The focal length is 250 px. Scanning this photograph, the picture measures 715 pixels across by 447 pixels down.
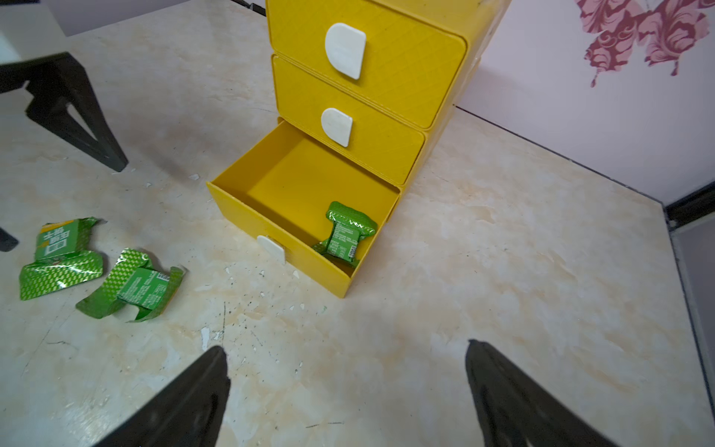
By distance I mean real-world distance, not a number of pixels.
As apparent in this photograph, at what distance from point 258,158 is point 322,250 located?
0.14 metres

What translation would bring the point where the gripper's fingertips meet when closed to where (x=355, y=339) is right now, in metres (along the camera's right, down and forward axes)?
(0.007, 0.075, 0.177)

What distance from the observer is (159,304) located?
0.25 metres

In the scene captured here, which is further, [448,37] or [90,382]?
[90,382]

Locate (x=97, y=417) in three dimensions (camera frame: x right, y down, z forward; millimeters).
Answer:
(-211, 159, 211)

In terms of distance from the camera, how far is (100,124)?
0.21 m

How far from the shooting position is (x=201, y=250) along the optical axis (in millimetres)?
298

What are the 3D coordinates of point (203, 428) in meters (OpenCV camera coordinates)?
(-0.047, 0.064, 0.080)

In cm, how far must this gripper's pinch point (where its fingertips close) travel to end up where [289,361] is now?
18.9

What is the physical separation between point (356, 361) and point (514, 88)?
0.57 meters

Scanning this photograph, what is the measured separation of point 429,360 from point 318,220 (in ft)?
0.66

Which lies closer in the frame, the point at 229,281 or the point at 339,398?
the point at 339,398

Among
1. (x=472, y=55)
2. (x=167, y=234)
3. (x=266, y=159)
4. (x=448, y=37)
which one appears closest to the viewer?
(x=448, y=37)

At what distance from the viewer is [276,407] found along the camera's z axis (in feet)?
0.76

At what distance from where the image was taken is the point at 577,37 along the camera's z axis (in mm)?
430

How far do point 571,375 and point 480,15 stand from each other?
0.36m

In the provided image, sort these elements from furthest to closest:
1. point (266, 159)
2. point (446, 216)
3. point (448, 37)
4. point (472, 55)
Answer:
point (446, 216)
point (266, 159)
point (472, 55)
point (448, 37)

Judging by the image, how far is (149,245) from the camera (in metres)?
0.29

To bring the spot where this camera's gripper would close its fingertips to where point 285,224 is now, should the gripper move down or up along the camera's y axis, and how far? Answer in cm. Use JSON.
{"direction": "up", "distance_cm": 3.9}

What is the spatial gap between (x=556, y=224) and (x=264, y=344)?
0.46 m

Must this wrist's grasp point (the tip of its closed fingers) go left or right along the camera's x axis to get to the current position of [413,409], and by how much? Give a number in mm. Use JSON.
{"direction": "right", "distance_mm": 63}

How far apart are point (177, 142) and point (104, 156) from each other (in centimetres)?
16.4

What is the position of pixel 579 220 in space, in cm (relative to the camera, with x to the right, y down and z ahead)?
(38.4, 0.9, 41.5)

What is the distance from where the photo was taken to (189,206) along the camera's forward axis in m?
0.33

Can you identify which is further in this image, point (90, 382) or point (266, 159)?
point (266, 159)

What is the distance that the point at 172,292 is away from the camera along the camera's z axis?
0.26m

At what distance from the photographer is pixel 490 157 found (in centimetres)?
46.7
